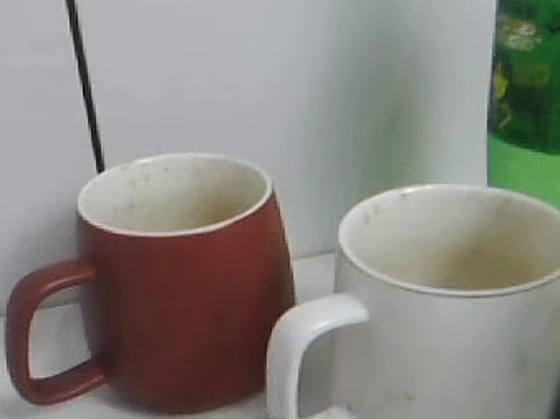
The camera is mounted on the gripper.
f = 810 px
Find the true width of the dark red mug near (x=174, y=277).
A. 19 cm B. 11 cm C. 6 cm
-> B.
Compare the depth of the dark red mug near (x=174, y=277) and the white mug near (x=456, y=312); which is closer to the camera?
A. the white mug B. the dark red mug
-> A.
